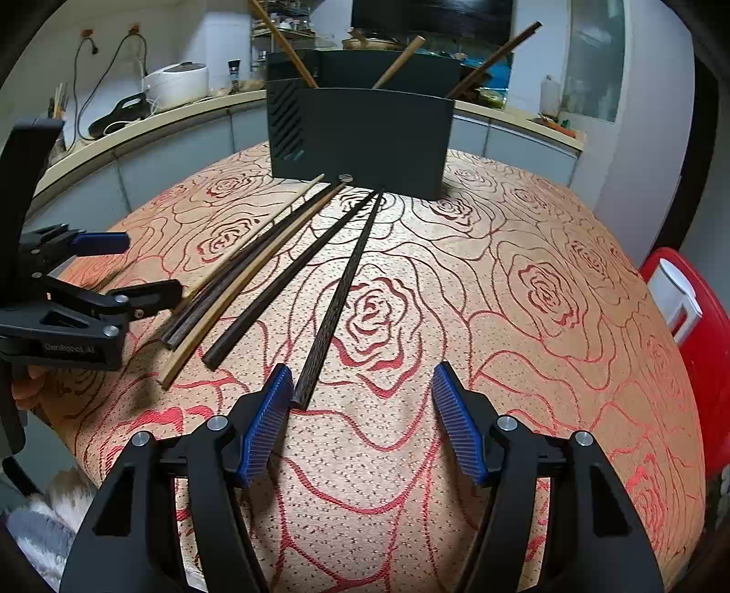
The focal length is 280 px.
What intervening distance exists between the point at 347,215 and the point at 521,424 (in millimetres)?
213

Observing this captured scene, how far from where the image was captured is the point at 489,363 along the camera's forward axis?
0.451 feet

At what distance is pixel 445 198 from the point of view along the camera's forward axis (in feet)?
0.962

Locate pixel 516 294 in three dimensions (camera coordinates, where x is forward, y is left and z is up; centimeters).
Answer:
(18.1, -11.0, 0.3)

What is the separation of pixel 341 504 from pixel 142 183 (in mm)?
808

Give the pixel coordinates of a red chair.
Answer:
(703, 365)

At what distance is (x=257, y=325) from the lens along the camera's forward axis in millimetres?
149

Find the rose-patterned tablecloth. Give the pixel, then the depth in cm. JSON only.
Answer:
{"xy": [525, 365], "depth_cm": 13.7}

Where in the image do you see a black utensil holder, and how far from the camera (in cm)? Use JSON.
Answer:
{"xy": [361, 137], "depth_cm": 25.6}

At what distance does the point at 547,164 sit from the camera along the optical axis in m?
0.827

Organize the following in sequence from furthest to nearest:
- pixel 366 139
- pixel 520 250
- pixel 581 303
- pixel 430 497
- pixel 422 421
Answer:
pixel 366 139 → pixel 520 250 → pixel 581 303 → pixel 422 421 → pixel 430 497

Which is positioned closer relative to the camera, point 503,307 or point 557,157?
point 503,307

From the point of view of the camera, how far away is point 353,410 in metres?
0.117

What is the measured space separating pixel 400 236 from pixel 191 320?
167 millimetres

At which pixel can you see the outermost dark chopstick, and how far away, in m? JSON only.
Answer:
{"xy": [343, 290], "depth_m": 0.172}

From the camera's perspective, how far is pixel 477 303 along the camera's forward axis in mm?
171

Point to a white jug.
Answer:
[675,292]

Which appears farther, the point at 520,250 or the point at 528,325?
the point at 520,250

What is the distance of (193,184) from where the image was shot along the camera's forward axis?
1.035 feet

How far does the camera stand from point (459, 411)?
0.282ft

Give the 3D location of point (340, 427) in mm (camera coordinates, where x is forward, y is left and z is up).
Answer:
(111, 10, -54)

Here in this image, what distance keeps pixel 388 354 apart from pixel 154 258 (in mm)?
207
